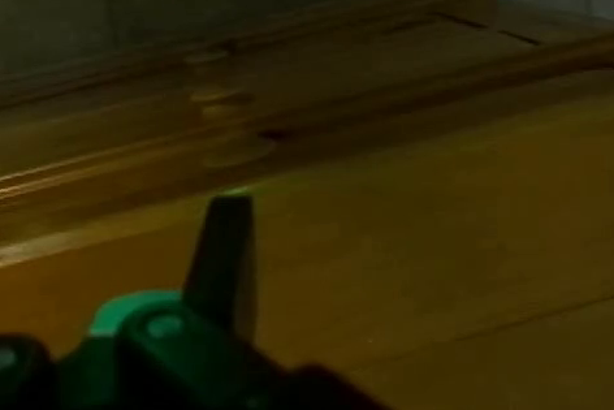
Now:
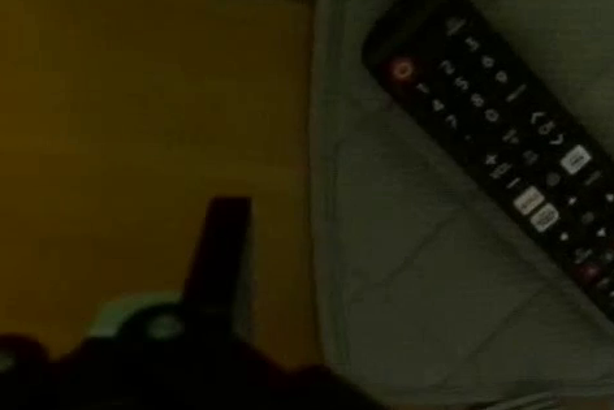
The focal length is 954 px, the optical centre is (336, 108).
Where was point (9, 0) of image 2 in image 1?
[550, 367]
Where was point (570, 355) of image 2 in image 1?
out of view
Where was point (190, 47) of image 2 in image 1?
out of view
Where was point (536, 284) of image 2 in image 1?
out of view
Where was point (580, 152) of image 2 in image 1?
out of view
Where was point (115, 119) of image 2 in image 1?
out of view
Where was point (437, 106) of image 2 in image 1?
out of view
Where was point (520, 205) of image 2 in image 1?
out of view
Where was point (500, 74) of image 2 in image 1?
out of view
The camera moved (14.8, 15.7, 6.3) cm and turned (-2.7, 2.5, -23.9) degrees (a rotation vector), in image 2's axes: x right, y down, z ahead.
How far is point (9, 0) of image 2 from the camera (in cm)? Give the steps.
Match in image 1: (550, 367)
Lens distortion: small
Without the rotation = (550, 367) rotated by (2.7, -2.5, 23.9) degrees = (394, 374)
Shift in x = 394 − 9 = 385 px
Pixels from centre = 394 − 336 = 58 px
Depth = (focal length × move right − pixels from centre × move ahead) ÷ shift = (954 × 14.8 − 58 × 6.3) ÷ 385 = (14119.2 − 365.4) ÷ 385 = 13753.8 ÷ 385 = 35.7 cm
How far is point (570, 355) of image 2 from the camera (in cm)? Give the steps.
Match in image 1: out of view, so can't triangulate
Estimated depth ≈ 42.6 cm
